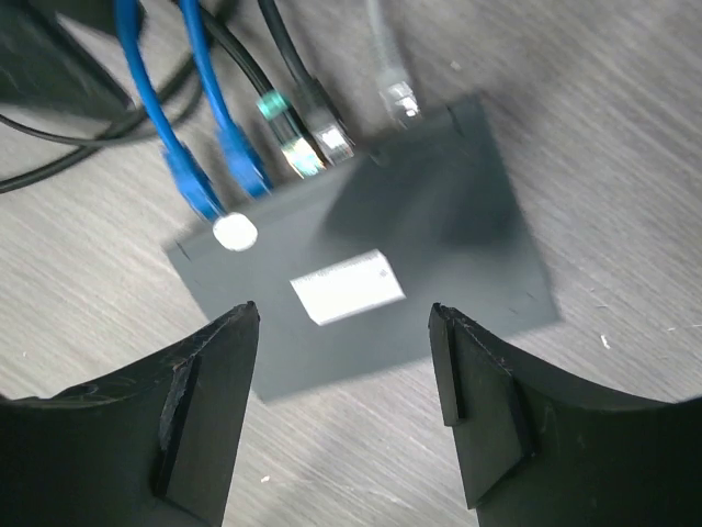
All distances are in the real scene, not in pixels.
For the log: distance between the spot at (647, 192) and the spot at (256, 83)? No need to be exact. Answer: 17 cm
For the log: distance between the spot at (355, 294) and the spot at (172, 88)? No need to be exact. Answer: 13 cm
For the log: distance between the spot at (411, 392) and the spot at (163, 325)? No need to be exact. Answer: 15 cm
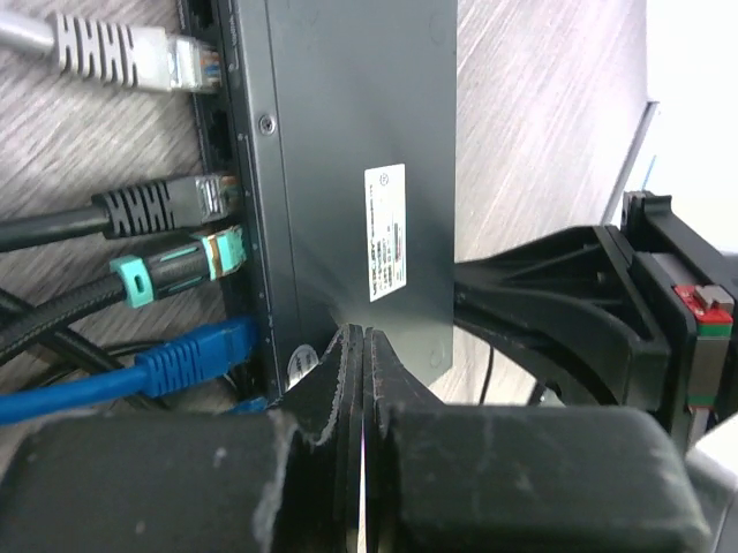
For the log: distance between the spot at (300, 401) and the spot at (135, 377)? No need to be exact. Answer: 5 cm
For the log: distance between the spot at (355, 378) and the spot at (684, 442)? No need to be exact. Answer: 11 cm
For the log: distance between the spot at (570, 292) and the spot at (96, 37)? No need to be exact. Answer: 17 cm
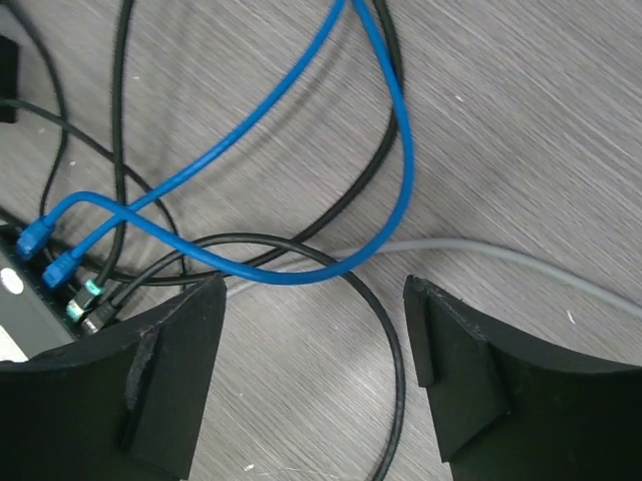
For the log: distance between the spot at (466, 457) and the spot at (215, 206)? No need to be exact. Answer: 21 cm
For the log: distance between the spot at (299, 45) and the spot at (442, 456)? No need to be exact. Answer: 23 cm
For the log: distance between the spot at (585, 123) and the spot at (220, 79)? No need to be exact. Answer: 22 cm
